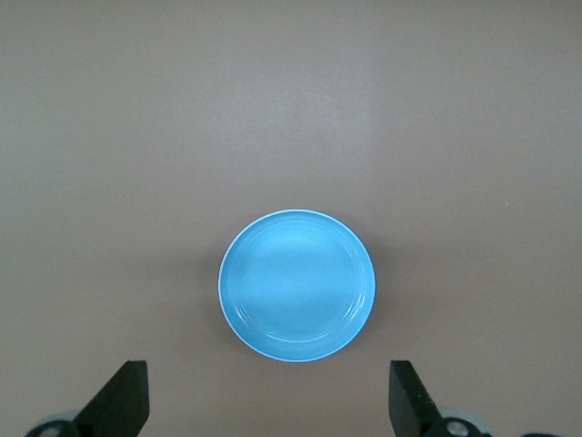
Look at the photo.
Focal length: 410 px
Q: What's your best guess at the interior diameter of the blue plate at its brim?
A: 18.6 cm
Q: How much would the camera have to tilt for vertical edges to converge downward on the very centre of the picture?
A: 7°
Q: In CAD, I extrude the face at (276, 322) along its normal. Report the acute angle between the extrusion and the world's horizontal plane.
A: 88°
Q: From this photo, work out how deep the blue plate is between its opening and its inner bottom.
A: 1.9 cm
